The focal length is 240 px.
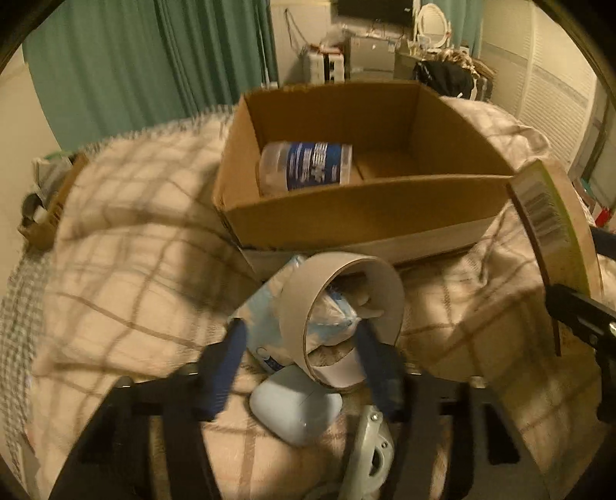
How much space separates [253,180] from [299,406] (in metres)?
0.184

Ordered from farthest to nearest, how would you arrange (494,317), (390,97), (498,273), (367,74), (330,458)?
(367,74) → (390,97) → (498,273) → (494,317) → (330,458)

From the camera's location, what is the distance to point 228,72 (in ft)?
5.089

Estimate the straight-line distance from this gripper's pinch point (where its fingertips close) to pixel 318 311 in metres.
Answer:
0.013

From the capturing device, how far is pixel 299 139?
0.856 ft

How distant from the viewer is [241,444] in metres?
0.097

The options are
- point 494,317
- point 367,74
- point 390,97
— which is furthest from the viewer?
point 367,74

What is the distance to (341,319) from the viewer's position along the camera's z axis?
5.12 inches

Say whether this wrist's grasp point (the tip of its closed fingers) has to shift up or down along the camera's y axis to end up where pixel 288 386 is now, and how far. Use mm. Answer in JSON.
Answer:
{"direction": "down", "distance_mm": 37}

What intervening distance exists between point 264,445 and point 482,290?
0.214 metres

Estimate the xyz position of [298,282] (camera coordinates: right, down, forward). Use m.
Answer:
(0.000, 0.010, 0.127)

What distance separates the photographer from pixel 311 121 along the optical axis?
0.242 meters

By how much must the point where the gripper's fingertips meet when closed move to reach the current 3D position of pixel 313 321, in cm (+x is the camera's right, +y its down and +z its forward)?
(0.9, -0.1, 0.2)

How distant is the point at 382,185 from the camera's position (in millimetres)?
110

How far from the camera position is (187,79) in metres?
1.470

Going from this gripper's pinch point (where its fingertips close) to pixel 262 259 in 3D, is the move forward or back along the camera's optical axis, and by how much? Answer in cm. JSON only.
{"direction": "forward", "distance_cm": 2.5}

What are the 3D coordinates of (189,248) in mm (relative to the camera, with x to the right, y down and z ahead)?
(-93, -13, 186)

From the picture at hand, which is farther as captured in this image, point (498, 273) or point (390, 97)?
point (390, 97)

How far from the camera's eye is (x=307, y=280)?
0.402ft

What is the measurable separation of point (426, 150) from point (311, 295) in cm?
25.0

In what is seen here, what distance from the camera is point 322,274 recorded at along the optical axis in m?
0.118

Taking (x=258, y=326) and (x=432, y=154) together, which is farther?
(x=432, y=154)

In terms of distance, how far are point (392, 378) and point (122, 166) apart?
356 mm

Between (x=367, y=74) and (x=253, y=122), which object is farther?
(x=367, y=74)

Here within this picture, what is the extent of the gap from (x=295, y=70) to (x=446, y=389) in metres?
2.369

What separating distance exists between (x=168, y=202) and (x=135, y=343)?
14.0cm

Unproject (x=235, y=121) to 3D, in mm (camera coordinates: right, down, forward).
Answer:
(-55, -123, 174)
